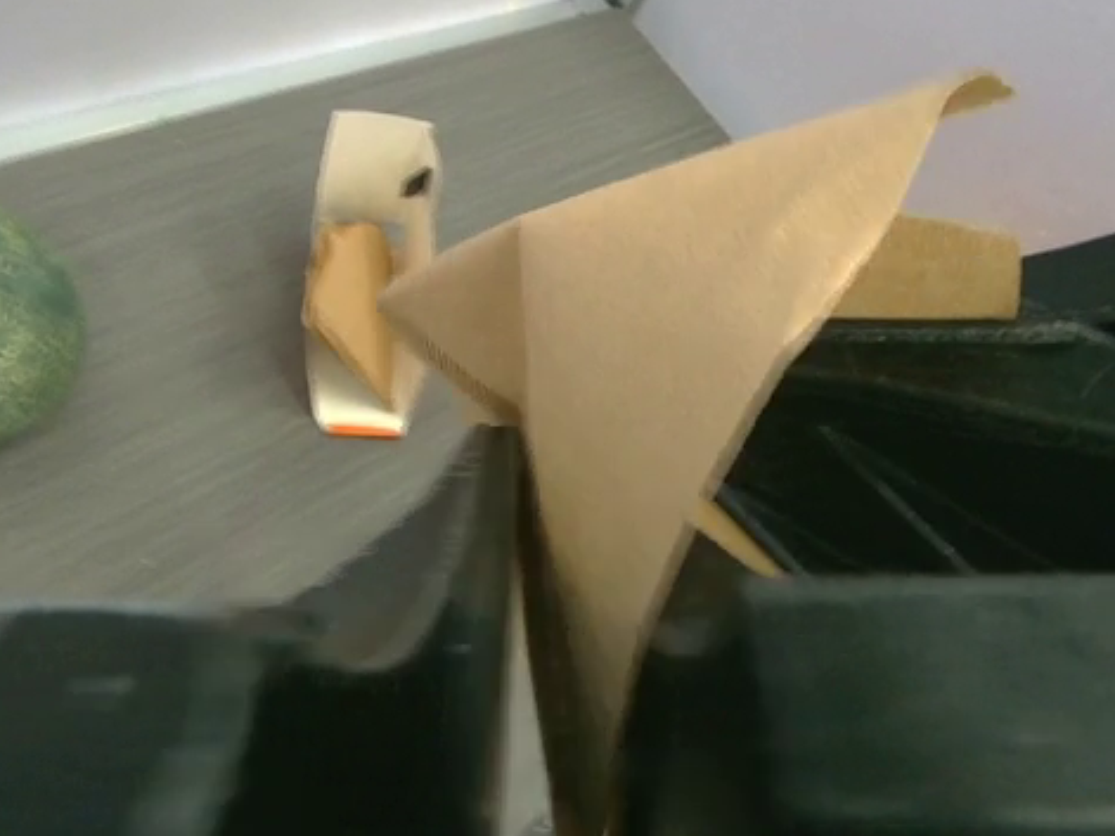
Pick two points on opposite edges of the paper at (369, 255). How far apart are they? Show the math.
Physical size ≈ 18.4 cm
Endpoints: (357, 434), (380, 115)
Size in the image = sqrt((380 - 357)^2 + (434 - 115)^2) = 320 px
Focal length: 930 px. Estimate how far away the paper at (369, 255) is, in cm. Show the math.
Depth = focal length * physical size / size in the image = 930 * 18.4 / 320 = 53.5 cm
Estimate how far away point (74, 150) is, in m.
0.578
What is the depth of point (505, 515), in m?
0.108
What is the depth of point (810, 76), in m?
0.794
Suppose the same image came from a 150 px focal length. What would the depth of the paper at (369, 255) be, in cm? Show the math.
Depth = focal length * physical size / size in the image = 150 * 18.4 / 320 = 8.6 cm
